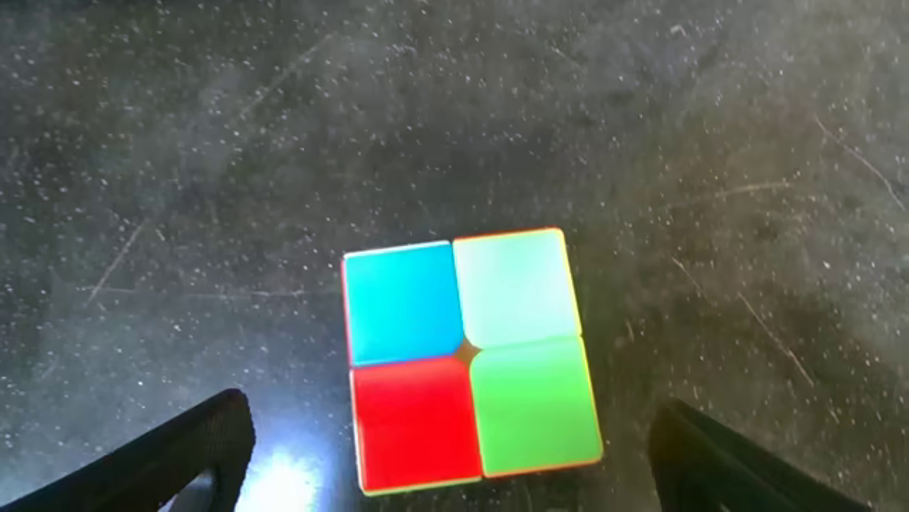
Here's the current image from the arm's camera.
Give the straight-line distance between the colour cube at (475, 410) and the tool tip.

That's about 0.3 in.

